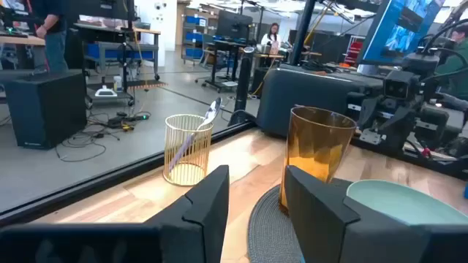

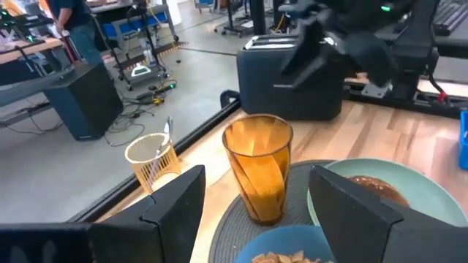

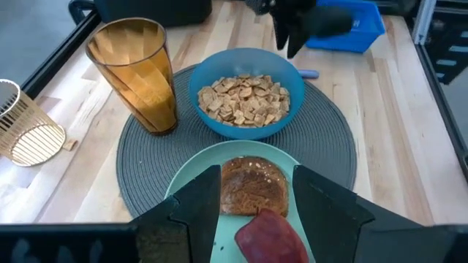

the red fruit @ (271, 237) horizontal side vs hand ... right
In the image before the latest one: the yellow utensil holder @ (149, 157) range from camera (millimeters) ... 409
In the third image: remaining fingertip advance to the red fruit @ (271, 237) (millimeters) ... 95
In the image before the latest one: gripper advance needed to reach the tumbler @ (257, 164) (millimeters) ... 153
